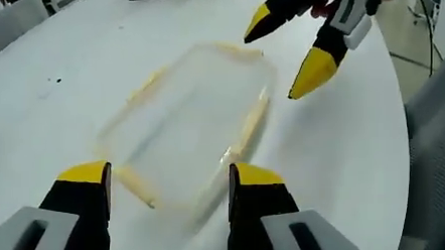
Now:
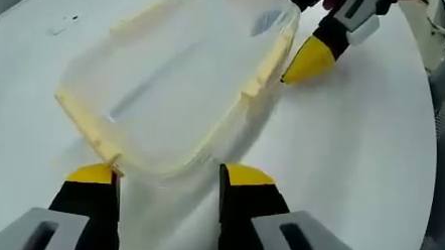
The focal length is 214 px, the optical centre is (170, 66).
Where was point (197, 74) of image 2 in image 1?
[175, 150]
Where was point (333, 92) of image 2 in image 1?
[301, 152]
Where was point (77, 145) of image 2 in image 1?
hidden
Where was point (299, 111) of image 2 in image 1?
hidden
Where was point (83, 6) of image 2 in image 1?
[65, 64]
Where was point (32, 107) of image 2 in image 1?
[34, 179]
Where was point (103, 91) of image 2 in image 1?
hidden
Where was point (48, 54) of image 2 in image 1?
[39, 123]
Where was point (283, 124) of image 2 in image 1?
hidden
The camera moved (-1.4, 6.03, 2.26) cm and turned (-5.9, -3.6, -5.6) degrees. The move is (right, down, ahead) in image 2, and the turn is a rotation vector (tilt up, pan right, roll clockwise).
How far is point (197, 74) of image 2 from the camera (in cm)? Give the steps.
In image 1: (175, 150)
Lens distortion: too large to triangulate
Depth by eye ≈ 20.0 cm
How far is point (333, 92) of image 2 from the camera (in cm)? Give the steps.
In image 1: (301, 152)
Lens distortion: too large to triangulate
Depth by eye ≈ 15.6 cm
